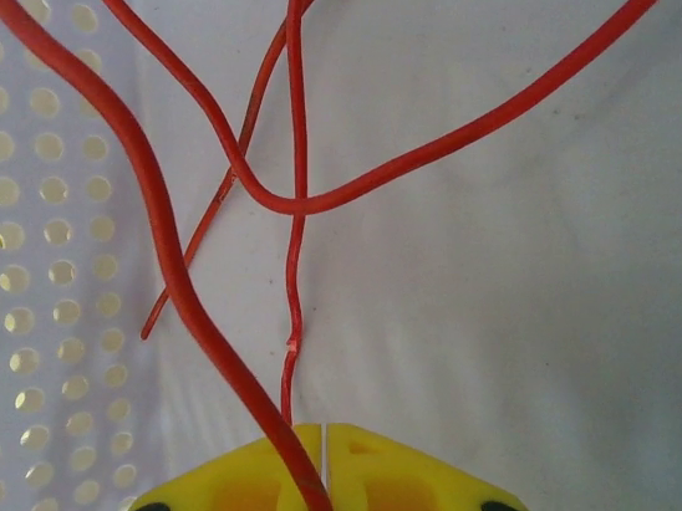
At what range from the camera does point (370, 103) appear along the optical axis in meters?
0.116

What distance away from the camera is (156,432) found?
20.5 cm

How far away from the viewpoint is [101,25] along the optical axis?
0.167 m

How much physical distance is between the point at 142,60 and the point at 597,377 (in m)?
0.173

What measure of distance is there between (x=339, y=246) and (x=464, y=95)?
0.159ft

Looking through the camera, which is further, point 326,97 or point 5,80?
point 5,80

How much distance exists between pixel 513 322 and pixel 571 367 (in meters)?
0.013

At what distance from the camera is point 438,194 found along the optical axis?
10.8cm

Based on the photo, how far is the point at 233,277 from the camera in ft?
0.530

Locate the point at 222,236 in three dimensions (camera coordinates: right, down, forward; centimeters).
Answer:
(-4.0, -0.6, 16.2)

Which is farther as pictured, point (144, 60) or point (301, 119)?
point (144, 60)

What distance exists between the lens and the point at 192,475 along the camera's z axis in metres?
0.070

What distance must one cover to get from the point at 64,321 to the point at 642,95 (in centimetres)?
18.4

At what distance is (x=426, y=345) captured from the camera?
115mm

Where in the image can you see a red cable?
(177,276)

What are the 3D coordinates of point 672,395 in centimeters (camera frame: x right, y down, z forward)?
(5.6, 2.4, 8.4)

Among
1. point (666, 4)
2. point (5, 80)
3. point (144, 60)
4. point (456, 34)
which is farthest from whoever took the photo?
point (144, 60)

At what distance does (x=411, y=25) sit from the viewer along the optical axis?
107 millimetres
